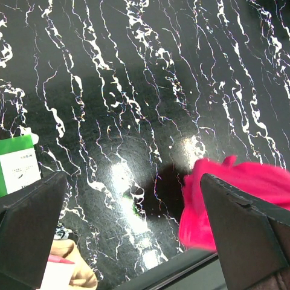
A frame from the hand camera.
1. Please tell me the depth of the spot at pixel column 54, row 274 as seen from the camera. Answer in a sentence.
Looking through the camera, the spot at pixel column 54, row 274 is about 0.297 m away.
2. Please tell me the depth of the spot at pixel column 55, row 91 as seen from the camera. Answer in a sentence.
Looking through the camera, the spot at pixel column 55, row 91 is about 0.406 m away.
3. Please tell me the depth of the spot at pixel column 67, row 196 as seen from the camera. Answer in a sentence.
Looking through the camera, the spot at pixel column 67, row 196 is about 0.390 m away.
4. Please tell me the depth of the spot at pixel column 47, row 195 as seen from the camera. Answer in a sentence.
Looking through the camera, the spot at pixel column 47, row 195 is about 0.115 m away.
